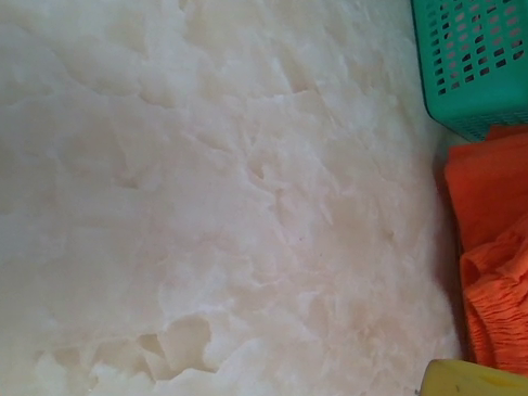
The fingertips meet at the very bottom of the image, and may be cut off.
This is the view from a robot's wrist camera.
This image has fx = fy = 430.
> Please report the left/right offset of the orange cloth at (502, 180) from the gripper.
0.26 m right.
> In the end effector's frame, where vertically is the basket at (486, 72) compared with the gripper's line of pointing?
The basket is 0.03 m up.
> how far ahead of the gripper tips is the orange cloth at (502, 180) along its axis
Around 0.28 m forward.
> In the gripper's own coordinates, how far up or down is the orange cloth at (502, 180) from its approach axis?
It's 0.06 m down.
